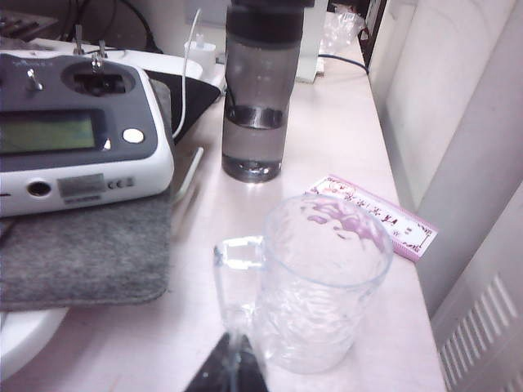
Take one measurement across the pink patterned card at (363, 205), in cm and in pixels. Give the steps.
Physical span ~ 13.1 cm
Opposite edges: (322, 178), (426, 247)
Apparent span = sqrt((426 - 322)**2 + (247 - 178)**2) = 125 px
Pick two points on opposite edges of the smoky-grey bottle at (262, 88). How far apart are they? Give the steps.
Physical span ~ 6.5 cm
Opposite edges: (226, 82), (291, 93)
Apparent span = sqrt((291 - 226)**2 + (93 - 82)**2) = 66 px
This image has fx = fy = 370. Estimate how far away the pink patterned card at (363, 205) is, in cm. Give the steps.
Distance from the camera = focal length * physical span / apparent span = 370 * 13.1 / 125 = 38.8 cm
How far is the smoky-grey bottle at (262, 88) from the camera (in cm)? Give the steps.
Distance from the camera = focal length * physical span / apparent span = 370 * 6.5 / 66 = 36.4 cm
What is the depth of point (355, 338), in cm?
27.6
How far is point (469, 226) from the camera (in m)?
0.437
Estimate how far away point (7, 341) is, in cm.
19.0
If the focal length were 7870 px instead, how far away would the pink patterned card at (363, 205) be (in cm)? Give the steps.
Distance from the camera = focal length * physical span / apparent span = 7870 * 13.1 / 125 = 824.8 cm
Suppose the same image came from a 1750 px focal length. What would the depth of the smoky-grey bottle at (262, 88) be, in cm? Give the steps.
Distance from the camera = focal length * physical span / apparent span = 1750 * 6.5 / 66 = 172.3 cm
